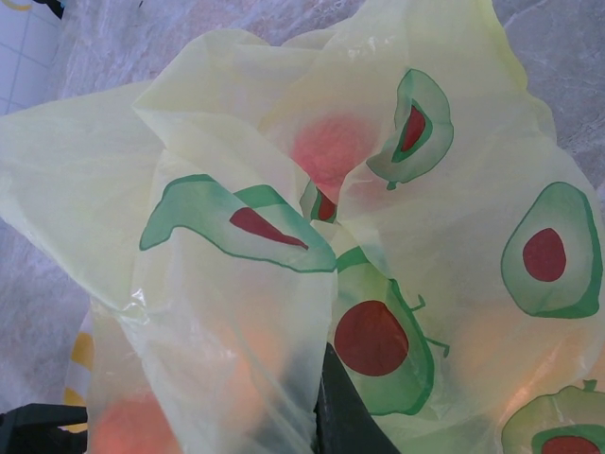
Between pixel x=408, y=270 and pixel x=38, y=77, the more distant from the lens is pixel x=38, y=77.
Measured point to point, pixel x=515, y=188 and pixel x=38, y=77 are 80.7 centimeters apart.
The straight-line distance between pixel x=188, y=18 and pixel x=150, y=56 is 7.0 centimeters.
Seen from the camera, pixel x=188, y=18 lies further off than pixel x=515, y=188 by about 21.5 centimeters.
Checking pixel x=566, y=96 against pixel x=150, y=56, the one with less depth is pixel x=566, y=96.
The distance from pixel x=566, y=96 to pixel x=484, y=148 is 5.0 centimeters.
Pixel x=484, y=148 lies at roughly 21.4 centimeters from the camera.
